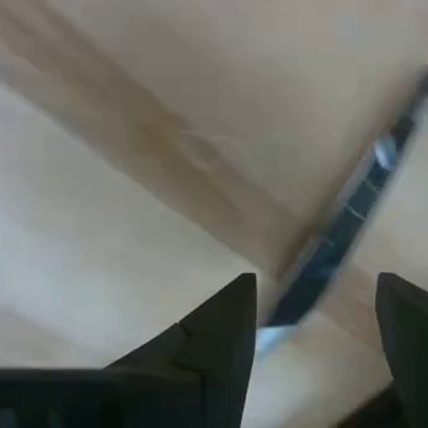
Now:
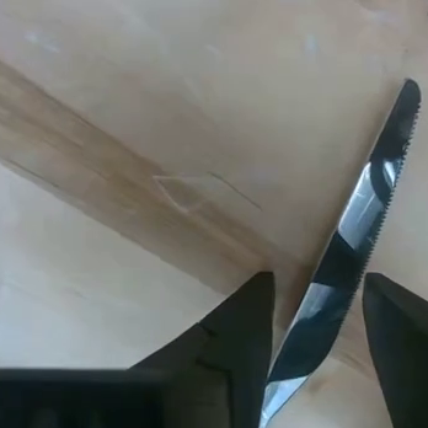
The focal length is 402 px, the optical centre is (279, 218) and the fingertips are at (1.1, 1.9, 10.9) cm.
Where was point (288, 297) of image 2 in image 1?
[285, 251]
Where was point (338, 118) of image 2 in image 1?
[360, 98]
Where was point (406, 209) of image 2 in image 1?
[404, 185]
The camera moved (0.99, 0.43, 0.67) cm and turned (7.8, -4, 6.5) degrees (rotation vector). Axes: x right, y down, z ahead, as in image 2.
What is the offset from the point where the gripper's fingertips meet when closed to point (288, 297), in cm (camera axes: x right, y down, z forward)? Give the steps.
In image 1: (285, 251)
Lens distortion: small
Without the rotation = (285, 251) rotated by (-7.8, 4, -6.5) degrees = (320, 305)
Shift in x = 320 - 288 = 32 px
Pixels from centre = 320 - 279 = 41 px
Depth = (focal length * move right - pixels from centre * move ahead) / shift = (402 * 0.99 - 41 * 0.67) / 32 = (397.98 - 27.47) / 32 = 370.51 / 32 = 11.6 cm
Right of the camera = (x - centre x) * depth / focal length = (288 - 279) * 11.6 / 402 = 0.3 cm
Down from the camera = (y - centre y) * depth / focal length = (297 - 218) * 11.6 / 402 = 2.3 cm
From the fingertips = (right, down, depth) - fingertips = (0.3, 2.3, 11.6) - (1.1, 1.9, 10.9) = (-0.8, 0.4, 0.7) cm
Between the fingers? yes
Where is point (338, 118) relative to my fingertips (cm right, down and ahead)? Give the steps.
In image 1: (360, 98)
Lens distortion: small
Without the rotation = (360, 98) rotated by (-7.8, 4, -6.5) degrees = (376, 144)
Shift in x = 376 - 338 = 38 px
Pixels from centre = 376 - 279 = 97 px
Depth = (focal length * move right - pixels from centre * move ahead) / shift = (402 * 0.99 - 97 * 0.67) / 38 = (397.98 - 64.99) / 38 = 332.99 / 38 = 8.8 cm
Right of the camera = (x - centre x) * depth / focal length = (338 - 279) * 8.8 / 402 = 1.3 cm
Down from the camera = (y - centre y) * depth / focal length = (118 - 218) * 8.8 / 402 = -2.2 cm
From the fingertips = (right, down, depth) - fingertips = (1.3, -2.2, 8.8) - (1.1, 1.9, 10.9) = (0.2, -4.1, -2.1) cm
Between the fingers? no
